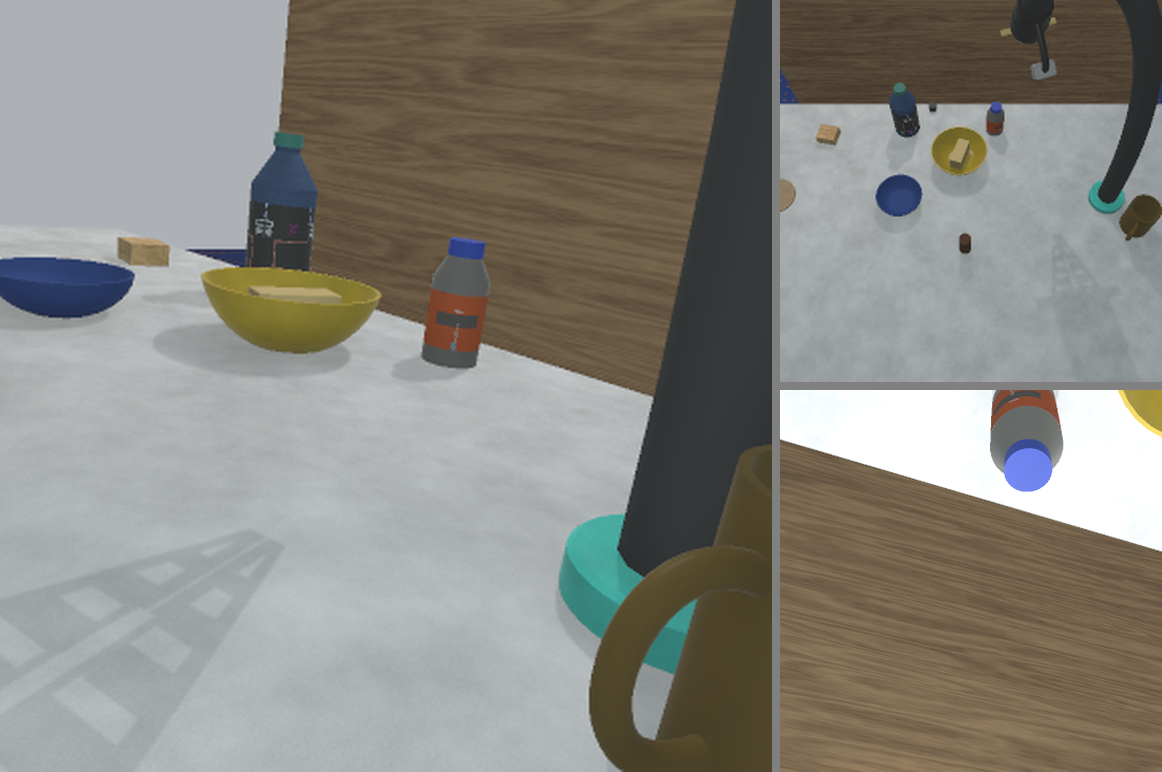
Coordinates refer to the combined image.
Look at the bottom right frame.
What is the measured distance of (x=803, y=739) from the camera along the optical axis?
1.952 ft

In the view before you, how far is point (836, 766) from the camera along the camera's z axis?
1.911 feet

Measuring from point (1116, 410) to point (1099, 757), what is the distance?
470mm

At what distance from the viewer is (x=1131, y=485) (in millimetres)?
451

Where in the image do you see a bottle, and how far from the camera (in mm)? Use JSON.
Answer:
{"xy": [1025, 431], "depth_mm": 336}

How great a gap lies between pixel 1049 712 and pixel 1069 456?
411 mm

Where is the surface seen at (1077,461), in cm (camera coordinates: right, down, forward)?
(8.8, -9.8, 43.9)

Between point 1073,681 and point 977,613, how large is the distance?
18.0 cm

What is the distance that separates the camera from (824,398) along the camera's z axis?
41.6cm

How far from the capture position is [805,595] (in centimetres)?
75.6

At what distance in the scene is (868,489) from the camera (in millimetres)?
1003

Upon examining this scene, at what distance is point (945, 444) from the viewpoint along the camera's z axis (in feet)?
1.43

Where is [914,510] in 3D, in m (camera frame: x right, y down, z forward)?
(-0.106, -0.131, 0.997)

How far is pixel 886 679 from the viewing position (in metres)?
0.69
